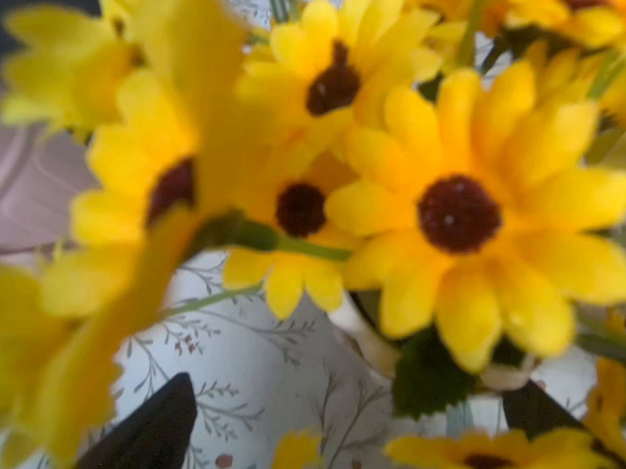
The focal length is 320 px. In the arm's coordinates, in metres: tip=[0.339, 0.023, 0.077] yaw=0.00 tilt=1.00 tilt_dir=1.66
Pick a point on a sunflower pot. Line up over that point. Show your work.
Sunflower pot: at (513, 382)
Where the gripper would land: (368, 394)
Offset right in the image ≈ 0.040 m
Offset up in the image ≈ 0.000 m
Image right, in the arm's axes = (cos(yaw), sin(yaw)) = (cos(0.00), sin(0.00)) = (1.000, 0.000)
Image up, in the arm's axes = (-sin(yaw), cos(yaw)) = (0.000, 1.000)
Move = offset right × image right + offset up × image up = 0.040 × (1.000, 0.000) + 0.000 × (0.000, 1.000) = (0.040, 0.000) m
Target = tip + move = (0.339, 0.023) + (0.040, 0.000) = (0.379, 0.023) m
Distance to move = √(0.040² + 0.000²) = 0.040 m
Already lined up (within 0.02 m)? 0.040 ≥ 0.02, so no
